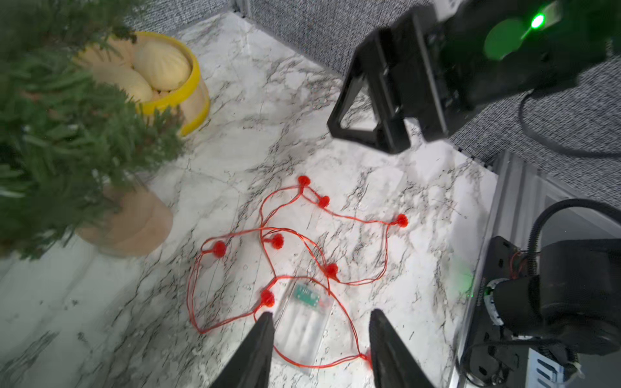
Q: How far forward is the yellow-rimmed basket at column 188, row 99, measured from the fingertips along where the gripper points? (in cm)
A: About 27.6 centimeters along the axis.
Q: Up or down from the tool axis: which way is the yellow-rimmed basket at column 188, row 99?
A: Shift up.
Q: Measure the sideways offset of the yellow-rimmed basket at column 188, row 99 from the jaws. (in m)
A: That's 0.184 meters to the left.
